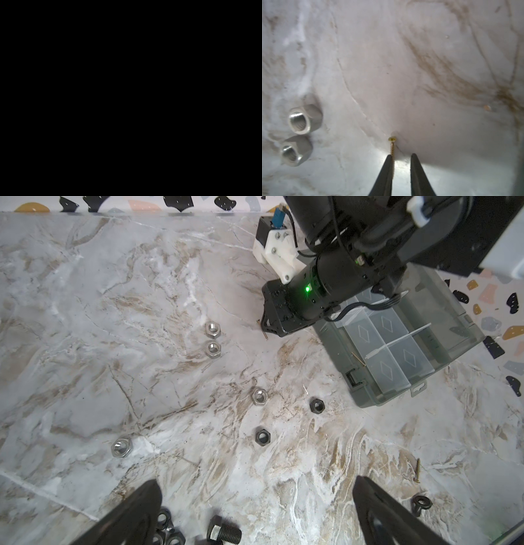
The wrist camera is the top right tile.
fingertips to the thin brass screw at (392, 146), full move in tool frame pls
-> Left: 0.8 cm, up: 0.6 cm and forward: 0.9 cm.
